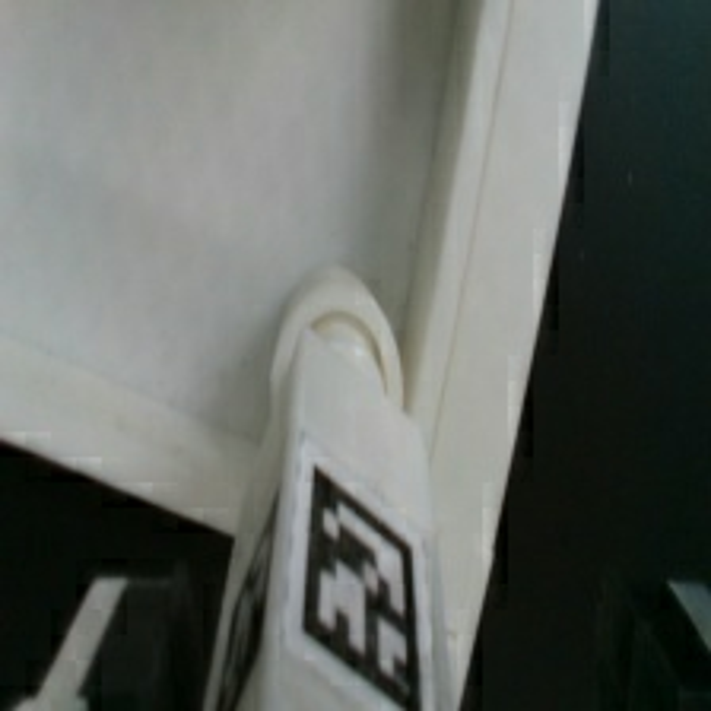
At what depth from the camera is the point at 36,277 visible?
0.451 feet

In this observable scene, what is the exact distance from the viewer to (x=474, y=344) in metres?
0.125

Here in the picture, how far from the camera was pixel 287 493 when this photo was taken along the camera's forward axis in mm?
82

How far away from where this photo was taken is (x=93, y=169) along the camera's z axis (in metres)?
0.136

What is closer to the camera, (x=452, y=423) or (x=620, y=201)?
(x=452, y=423)

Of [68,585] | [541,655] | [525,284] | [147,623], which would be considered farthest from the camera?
[541,655]

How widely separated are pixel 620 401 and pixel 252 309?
4.64 inches

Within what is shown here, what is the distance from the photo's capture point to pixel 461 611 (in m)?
0.133

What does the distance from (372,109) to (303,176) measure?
0.022 meters

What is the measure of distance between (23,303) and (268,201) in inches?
2.69

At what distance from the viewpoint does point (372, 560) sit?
71 millimetres

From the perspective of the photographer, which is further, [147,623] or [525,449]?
[525,449]

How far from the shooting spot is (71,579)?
0.148 m

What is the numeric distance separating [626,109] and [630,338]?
0.040 meters

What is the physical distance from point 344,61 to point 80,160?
7.3 cm

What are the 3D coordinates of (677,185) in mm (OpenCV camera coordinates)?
(99, -29, 157)

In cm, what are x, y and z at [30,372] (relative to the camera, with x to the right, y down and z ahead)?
(-8.7, 0.3, 13.2)

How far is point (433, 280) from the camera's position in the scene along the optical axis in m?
0.127

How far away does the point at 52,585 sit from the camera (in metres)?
0.148

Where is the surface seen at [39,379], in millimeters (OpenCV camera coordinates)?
(-84, 4, 132)

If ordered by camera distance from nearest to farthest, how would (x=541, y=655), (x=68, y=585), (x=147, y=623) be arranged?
(x=147, y=623)
(x=68, y=585)
(x=541, y=655)

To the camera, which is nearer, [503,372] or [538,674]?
[503,372]

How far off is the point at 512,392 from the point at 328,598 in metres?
0.068
